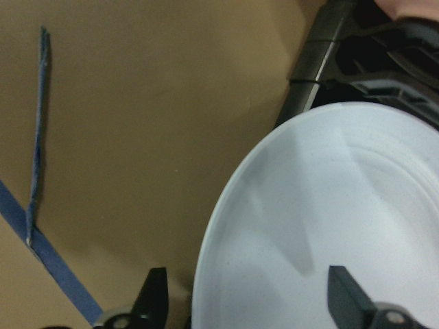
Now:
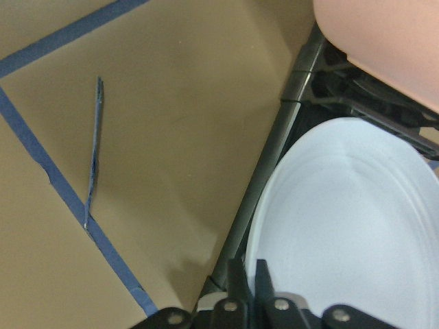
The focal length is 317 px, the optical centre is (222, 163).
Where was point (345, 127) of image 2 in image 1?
moved
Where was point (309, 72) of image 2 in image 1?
moved
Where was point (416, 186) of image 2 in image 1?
out of view
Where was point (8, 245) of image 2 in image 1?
out of view
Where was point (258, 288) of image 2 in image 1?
on the gripper
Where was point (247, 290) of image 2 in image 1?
on the gripper
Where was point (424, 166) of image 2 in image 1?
out of view
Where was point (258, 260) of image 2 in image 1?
on the gripper
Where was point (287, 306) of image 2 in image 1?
on the gripper
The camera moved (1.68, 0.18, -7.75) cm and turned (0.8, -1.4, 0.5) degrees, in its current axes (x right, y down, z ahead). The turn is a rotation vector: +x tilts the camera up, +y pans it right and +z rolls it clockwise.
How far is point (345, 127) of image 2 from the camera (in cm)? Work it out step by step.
Same point in image 1: it moved, so can't triangulate
Estimated depth ≈ 18.6 cm
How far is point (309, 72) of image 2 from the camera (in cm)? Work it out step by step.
Same point in image 1: it moved, so can't triangulate
Estimated depth ≈ 23.8 cm
